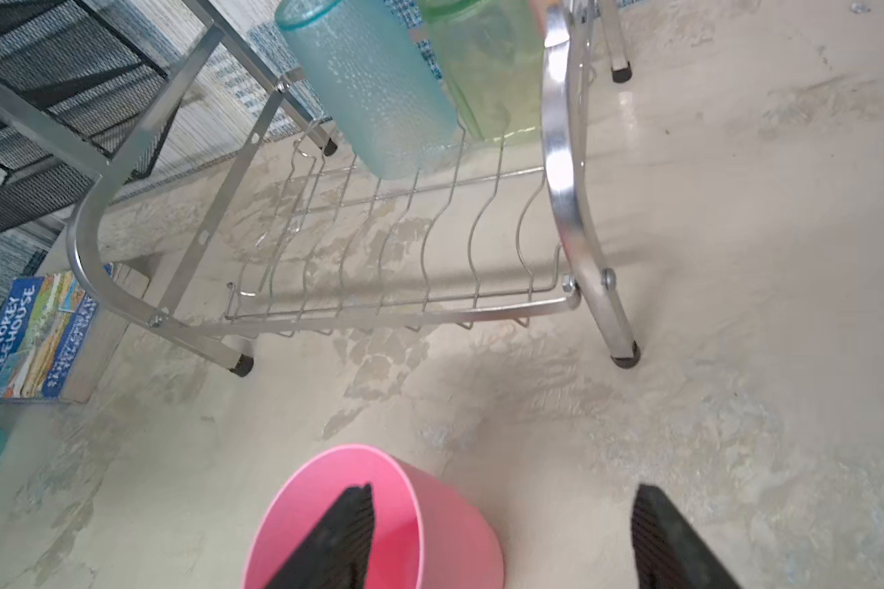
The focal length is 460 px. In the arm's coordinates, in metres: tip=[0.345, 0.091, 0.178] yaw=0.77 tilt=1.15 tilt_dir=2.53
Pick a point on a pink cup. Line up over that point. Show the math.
Pink cup: pixel (434, 583)
Going straight down, the gripper lands at: (631, 577)
Gap right in the image: about -0.052 m
Gap up in the image: about -0.006 m
Image right, in the arm's axes = (cos(yaw), sin(yaw)) = (cos(0.77), sin(0.77)) = (0.718, 0.696)
Image up, in the arm's axes = (-sin(yaw), cos(yaw)) = (-0.696, 0.718)
Move = gap right * image right + gap up * image up = -0.052 * (0.718, 0.696) + (-0.006) * (-0.696, 0.718) = (-0.033, -0.040) m
Goal = tip + move = (0.345, 0.091) + (-0.033, -0.040) = (0.312, 0.051) m
Distance to move = sqrt((-0.033)^2 + (-0.040)^2) = 0.052 m
Lined up before moving (within 0.02 m)? 0.052 >= 0.02, so no
